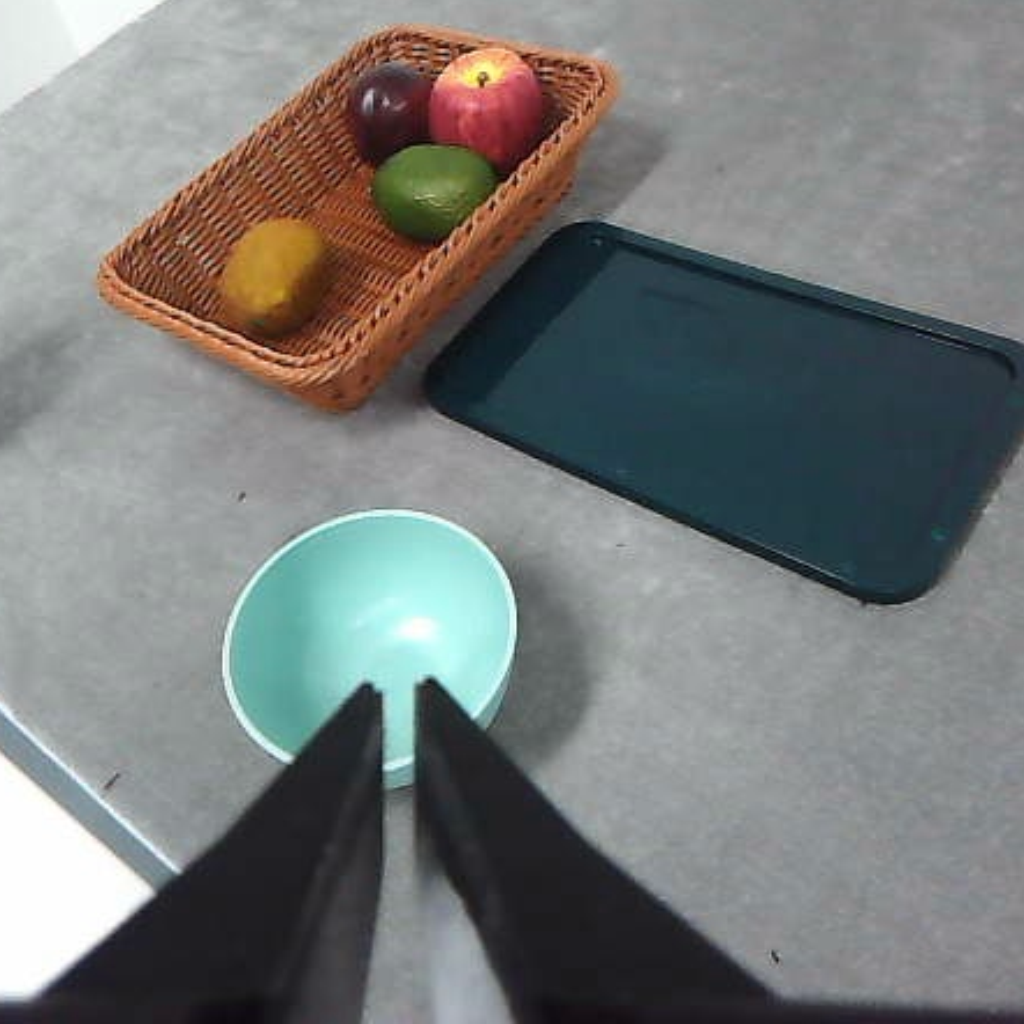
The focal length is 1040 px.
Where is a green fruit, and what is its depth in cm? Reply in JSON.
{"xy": [429, 188], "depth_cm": 58.9}
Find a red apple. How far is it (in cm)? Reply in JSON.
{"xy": [485, 110], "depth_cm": 59.9}
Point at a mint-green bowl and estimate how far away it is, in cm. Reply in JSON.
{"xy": [392, 601], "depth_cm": 46.3}
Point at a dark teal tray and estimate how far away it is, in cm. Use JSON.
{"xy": [830, 432], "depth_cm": 48.9}
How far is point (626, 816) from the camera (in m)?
0.401
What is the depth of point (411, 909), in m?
0.396
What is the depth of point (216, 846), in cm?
8.6
